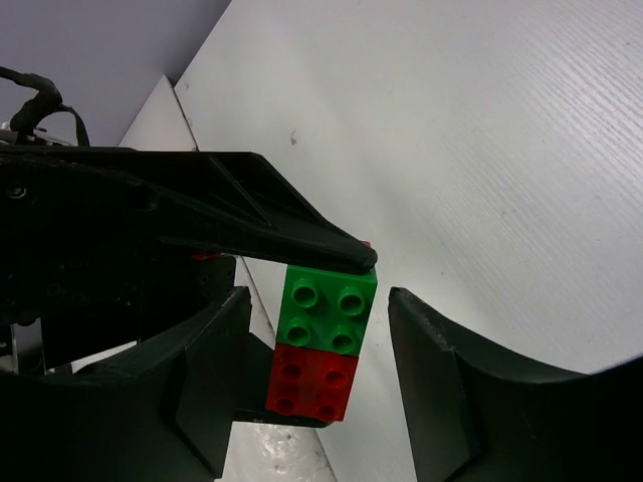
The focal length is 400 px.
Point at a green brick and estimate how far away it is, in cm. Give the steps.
Pixel: (327, 305)
Opposite edges: (283, 300), (369, 313)
Apparent span = √((369 − 283)² + (313 − 300)²) = 87 px
Actual span ≈ 3.0 cm
Depth = focal length × actual span / apparent span = 400 × 3.0 / 87 = 13.8 cm
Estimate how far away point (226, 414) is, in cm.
11.4
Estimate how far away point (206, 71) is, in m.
0.597
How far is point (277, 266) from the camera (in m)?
0.450
